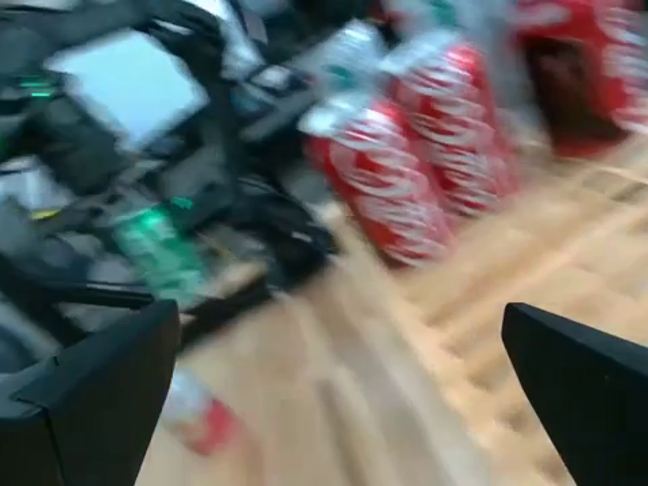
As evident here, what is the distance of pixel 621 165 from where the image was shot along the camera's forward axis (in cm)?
29.4

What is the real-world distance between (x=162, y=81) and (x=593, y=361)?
10.462ft

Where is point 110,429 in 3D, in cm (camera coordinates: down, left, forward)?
(3.2, 3.7, 7.4)

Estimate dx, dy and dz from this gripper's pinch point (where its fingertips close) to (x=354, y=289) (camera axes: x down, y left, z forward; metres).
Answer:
(0.048, -0.036, 0.521)

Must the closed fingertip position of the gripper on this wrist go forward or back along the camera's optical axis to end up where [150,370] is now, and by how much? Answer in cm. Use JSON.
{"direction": "back", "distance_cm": 2.2}

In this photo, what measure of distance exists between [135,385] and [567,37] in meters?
0.29

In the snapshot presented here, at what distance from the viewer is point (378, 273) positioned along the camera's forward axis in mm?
339

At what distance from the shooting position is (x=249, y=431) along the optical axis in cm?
51.7

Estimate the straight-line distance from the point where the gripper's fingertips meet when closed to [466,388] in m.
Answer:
0.15

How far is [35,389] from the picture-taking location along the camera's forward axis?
0.06 m

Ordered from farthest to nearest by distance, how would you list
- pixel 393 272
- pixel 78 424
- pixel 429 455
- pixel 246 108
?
pixel 246 108 > pixel 429 455 > pixel 393 272 > pixel 78 424

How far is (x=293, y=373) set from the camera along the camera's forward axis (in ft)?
1.83

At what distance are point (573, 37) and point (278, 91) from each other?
973 millimetres

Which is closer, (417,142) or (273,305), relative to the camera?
(417,142)

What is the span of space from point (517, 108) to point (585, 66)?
0.11m

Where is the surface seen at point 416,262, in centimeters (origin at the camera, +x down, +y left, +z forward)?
(1.4, -6.5, 31.0)

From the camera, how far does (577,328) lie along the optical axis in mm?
89

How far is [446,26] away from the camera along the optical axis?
0.31 meters

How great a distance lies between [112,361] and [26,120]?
48.3cm

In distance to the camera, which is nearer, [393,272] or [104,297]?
[393,272]

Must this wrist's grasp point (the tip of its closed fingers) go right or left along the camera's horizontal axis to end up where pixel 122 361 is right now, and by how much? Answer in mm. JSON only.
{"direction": "left", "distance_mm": 43}

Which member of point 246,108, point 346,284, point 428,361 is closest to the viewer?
point 428,361

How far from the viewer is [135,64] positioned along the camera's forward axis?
2.77m

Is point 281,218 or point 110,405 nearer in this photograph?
point 110,405

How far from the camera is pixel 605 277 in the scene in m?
0.24

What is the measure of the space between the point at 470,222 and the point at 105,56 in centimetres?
305.1

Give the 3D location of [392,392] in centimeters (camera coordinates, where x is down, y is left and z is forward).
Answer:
(15.7, -7.1, 46.1)
